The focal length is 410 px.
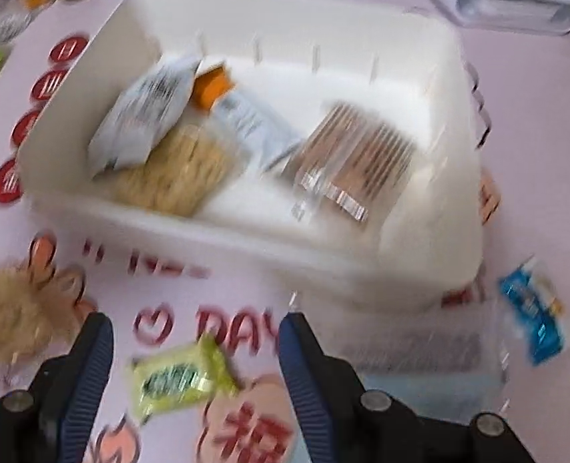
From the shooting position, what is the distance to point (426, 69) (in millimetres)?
349

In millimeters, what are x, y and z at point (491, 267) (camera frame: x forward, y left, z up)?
(299, -169, -30)

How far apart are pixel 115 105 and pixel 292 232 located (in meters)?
0.18

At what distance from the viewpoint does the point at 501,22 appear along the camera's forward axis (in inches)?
16.71

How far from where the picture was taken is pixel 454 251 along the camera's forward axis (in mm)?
248

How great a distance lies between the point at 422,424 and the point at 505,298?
10.12 inches

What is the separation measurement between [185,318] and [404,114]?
0.26m

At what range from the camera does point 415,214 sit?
0.32m

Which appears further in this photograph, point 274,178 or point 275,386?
point 274,178

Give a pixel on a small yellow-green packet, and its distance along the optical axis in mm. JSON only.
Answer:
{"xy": [179, 373], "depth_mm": 248}

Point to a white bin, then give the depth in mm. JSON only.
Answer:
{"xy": [414, 223], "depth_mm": 312}

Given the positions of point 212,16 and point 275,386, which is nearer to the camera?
point 275,386

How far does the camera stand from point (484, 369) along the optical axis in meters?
0.24

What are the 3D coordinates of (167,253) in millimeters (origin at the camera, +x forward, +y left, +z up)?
(274, 81, -16)

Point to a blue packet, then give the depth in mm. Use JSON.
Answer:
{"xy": [531, 300], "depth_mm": 268}

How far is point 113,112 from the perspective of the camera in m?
0.30

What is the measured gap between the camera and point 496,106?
0.38 meters

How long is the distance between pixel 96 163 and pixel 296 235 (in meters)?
0.17

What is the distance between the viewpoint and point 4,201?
321 mm

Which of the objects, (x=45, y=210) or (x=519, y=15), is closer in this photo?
(x=45, y=210)
